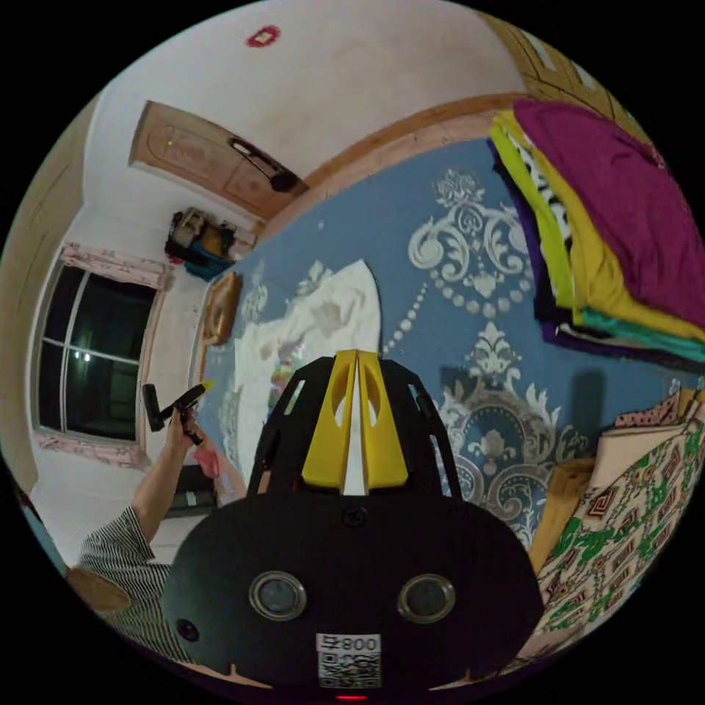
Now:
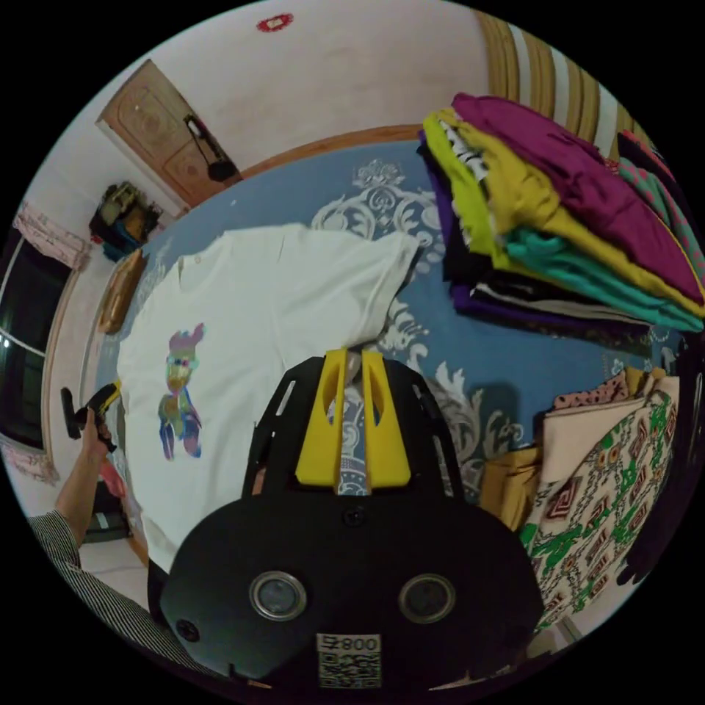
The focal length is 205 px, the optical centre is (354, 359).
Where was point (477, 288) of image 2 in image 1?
[561, 328]
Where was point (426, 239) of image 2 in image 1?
[516, 264]
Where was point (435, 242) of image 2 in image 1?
[525, 268]
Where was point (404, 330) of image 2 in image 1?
[502, 356]
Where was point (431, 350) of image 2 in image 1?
[523, 374]
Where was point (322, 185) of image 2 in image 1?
[407, 204]
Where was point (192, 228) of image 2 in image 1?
[282, 249]
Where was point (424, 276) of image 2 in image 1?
[518, 305]
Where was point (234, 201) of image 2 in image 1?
[320, 222]
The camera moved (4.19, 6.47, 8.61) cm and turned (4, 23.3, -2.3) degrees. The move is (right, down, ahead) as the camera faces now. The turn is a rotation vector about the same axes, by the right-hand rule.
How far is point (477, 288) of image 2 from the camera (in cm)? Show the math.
Match in image 1: (561, 328)
Lens distortion: too large to triangulate
Depth ≈ 19.7 cm
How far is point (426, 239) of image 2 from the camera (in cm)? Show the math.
Match in image 1: (516, 264)
Lens distortion: too large to triangulate
Depth ≈ 30.4 cm
